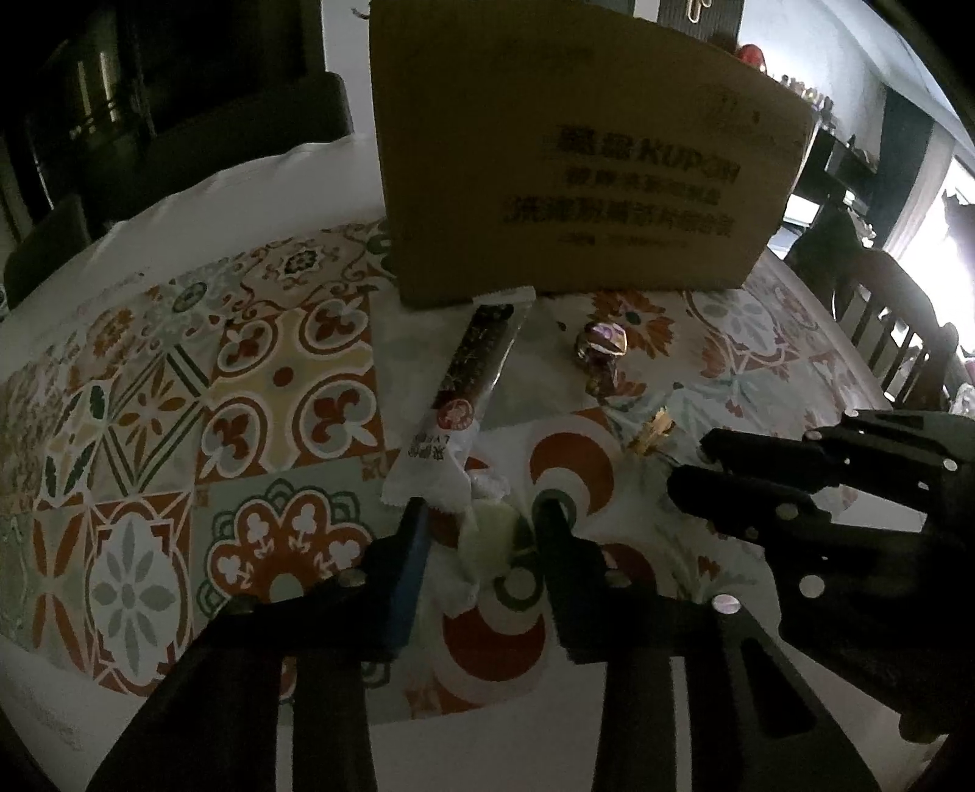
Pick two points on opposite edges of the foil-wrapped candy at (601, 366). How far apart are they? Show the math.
Actual span ≈ 3.4 cm
Opposite edges: (601, 321), (601, 398)
Apparent span = 398 − 321 = 77 px
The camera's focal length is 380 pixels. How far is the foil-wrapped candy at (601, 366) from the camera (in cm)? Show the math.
Depth = focal length × actual span ÷ apparent span = 380 × 3.4 ÷ 77 = 16.8 cm
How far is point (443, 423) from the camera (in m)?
0.129
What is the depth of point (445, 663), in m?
0.101
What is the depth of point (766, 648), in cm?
4.5
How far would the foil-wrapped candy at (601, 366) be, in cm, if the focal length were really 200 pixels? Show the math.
Depth = focal length × actual span ÷ apparent span = 200 × 3.4 ÷ 77 = 8.8 cm
